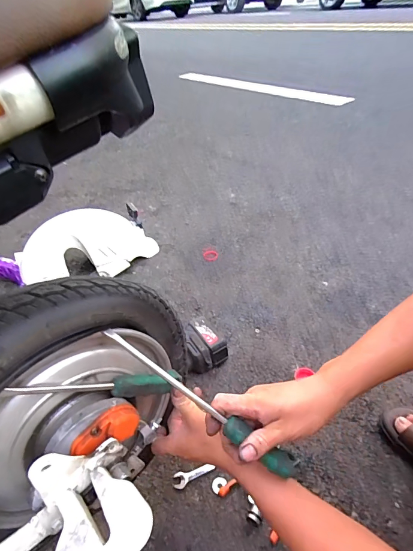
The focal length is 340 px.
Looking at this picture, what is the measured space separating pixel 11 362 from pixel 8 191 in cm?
16.1

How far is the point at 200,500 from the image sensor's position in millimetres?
563

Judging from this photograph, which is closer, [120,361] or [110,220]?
[120,361]

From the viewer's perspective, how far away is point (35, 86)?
0.612 ft

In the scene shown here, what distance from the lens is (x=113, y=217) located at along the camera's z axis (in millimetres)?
1038

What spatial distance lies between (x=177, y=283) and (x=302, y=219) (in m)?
0.520

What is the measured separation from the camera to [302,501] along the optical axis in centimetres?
35.0

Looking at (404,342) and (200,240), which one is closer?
(404,342)

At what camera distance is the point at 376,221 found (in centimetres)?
117.6

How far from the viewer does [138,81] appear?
0.263m

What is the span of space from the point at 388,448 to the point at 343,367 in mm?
379

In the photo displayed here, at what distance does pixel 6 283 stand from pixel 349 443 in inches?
41.64

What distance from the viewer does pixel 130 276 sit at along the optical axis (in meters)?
1.062

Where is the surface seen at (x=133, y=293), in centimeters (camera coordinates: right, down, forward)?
(-8.1, 2.1, 37.1)

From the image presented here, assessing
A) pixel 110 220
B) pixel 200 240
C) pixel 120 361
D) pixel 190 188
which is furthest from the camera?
pixel 190 188

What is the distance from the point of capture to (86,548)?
0.270 meters

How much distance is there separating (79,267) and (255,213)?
65.5 centimetres

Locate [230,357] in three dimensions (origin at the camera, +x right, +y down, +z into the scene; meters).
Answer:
(0.057, 0.197, 0.793)

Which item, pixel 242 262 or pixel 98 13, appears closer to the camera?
pixel 98 13

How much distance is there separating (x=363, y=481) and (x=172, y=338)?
0.443 metres

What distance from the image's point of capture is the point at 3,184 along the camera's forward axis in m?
0.202

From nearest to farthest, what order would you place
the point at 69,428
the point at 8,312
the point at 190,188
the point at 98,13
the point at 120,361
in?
1. the point at 98,13
2. the point at 8,312
3. the point at 69,428
4. the point at 120,361
5. the point at 190,188

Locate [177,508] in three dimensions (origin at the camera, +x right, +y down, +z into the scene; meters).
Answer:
(-0.050, 0.406, 0.555)
